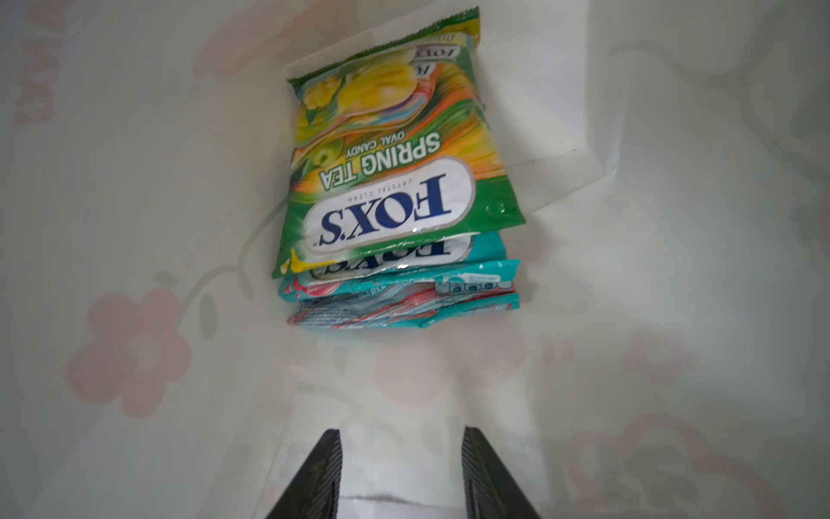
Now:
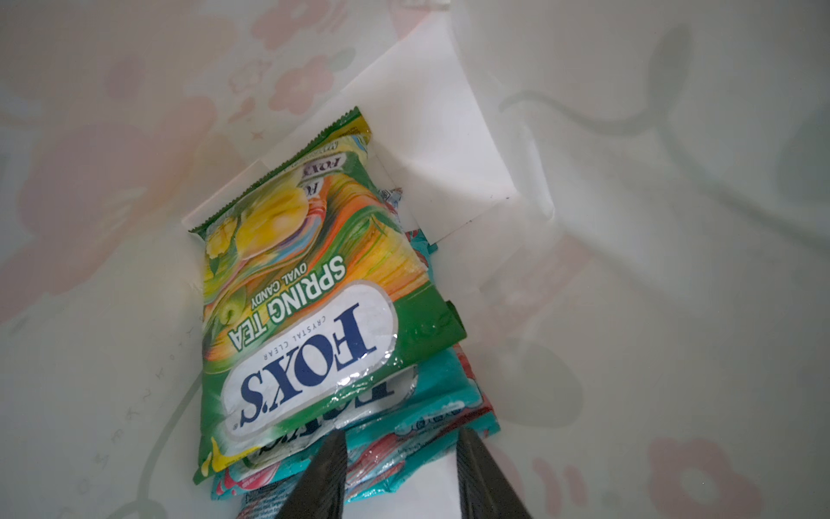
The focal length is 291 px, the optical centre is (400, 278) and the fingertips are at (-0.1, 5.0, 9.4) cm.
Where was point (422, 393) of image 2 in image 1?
[470, 260]
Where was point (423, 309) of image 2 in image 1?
[497, 193]
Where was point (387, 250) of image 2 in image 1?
[480, 139]
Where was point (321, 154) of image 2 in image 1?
[436, 42]
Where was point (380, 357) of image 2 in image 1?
[452, 219]
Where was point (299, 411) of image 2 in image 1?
[374, 243]
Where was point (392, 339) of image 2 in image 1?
[466, 208]
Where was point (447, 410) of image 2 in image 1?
[484, 281]
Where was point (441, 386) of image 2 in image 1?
[482, 258]
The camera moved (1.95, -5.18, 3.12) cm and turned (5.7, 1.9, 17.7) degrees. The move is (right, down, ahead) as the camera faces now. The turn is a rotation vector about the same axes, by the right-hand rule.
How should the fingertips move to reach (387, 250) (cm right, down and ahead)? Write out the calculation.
Match in image 1: (480, 139)
Lens distortion: small, but non-square pixels can throw off triangulation
Depth ≈ 13.9 cm
Right of the camera = (x - centre x) × depth / focal length = (387 - 400) × 13.9 / 291 = -0.6 cm
Down from the camera = (y - centre y) × depth / focal length = (250 - 278) × 13.9 / 291 = -1.3 cm
Offset = (right, down, depth) - fingertips = (-0.6, -1.3, 13.9) - (-0.1, 5.0, 9.4) = (-0.5, -6.3, 4.5) cm
Between the fingers? no
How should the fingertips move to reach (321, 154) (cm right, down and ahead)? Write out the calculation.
Match in image 1: (436, 42)
Lens distortion: small, but non-square pixels can throw off triangulation
Depth ≈ 16.7 cm
Right of the camera ≈ -4.5 cm
Down from the camera ≈ -6.7 cm
Offset = (right, down, depth) - fingertips = (-4.5, -6.7, 16.7) - (-0.1, 5.0, 9.4) = (-4.4, -11.7, 7.3) cm
Between the fingers? no
